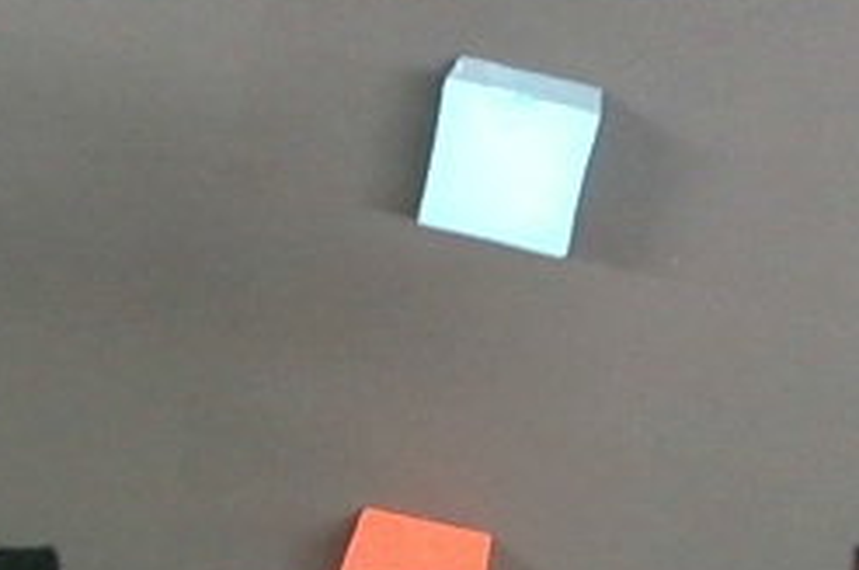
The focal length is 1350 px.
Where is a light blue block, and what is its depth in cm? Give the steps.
Position in the image: (516, 133)
Opposite edges: (490, 238), (529, 75)
Apparent size = √((529 − 490)² + (238 − 75)²) = 168 px
Real size ≈ 6.5 cm
Distance = focal length × real size / apparent size = 1350 × 6.5 / 168 = 52.2 cm
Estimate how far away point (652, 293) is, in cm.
58.6
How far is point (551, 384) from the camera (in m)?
0.597
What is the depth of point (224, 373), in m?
0.604
